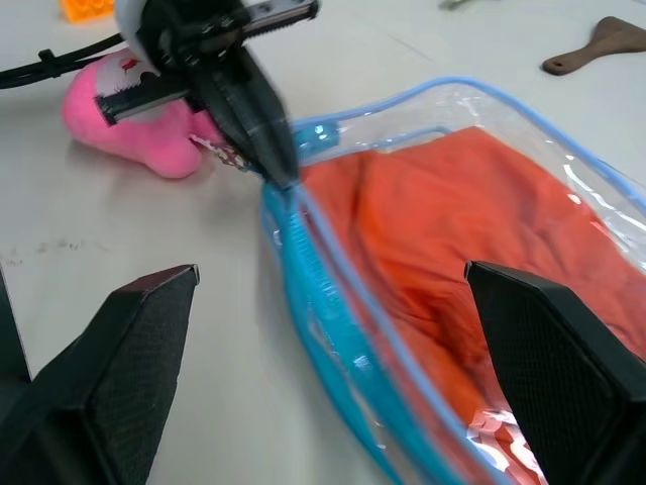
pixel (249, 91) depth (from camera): 18 cm
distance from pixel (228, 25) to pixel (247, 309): 14 cm
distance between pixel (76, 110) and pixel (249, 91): 13 cm
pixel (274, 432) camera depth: 18 cm
